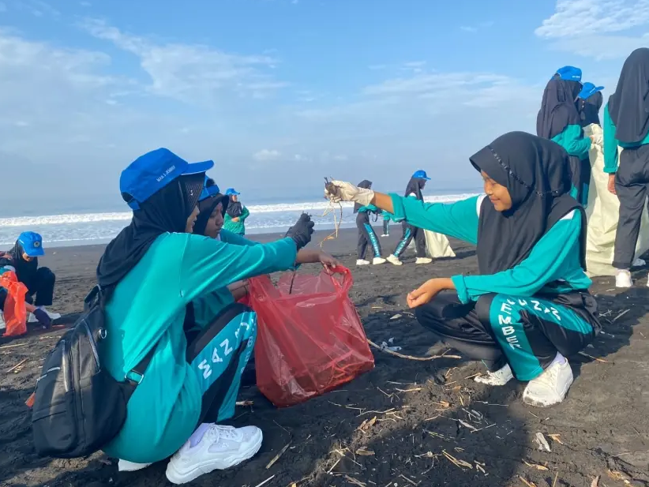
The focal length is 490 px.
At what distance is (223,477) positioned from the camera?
2.31 m

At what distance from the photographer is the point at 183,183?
2.46m

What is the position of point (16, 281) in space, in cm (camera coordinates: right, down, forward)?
(-342, 42, 544)

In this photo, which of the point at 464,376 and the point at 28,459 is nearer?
the point at 28,459

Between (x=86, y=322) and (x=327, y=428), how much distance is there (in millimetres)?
1348

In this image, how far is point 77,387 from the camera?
2.02 metres

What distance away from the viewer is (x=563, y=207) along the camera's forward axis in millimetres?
2783

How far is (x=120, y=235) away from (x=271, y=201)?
124ft

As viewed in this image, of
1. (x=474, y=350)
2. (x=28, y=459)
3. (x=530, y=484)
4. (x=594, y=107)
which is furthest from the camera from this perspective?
(x=594, y=107)

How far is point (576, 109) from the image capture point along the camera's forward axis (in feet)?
19.8

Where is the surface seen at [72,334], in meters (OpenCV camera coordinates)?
(-1.10, 0.39, 2.12)

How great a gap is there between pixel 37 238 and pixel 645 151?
22.9 ft

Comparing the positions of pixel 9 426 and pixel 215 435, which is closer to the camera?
pixel 215 435

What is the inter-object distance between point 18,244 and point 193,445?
17.0 ft

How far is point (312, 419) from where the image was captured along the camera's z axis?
277cm

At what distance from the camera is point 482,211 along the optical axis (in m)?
3.16

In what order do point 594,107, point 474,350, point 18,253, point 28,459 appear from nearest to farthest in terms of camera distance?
point 28,459 < point 474,350 < point 18,253 < point 594,107

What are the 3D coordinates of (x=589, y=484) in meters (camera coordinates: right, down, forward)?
(1.12, 1.02, 2.07)

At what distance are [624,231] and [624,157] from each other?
0.77 metres

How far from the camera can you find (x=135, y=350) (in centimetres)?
217

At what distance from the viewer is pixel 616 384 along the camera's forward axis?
2.93 metres

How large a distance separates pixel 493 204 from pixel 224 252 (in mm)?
1660
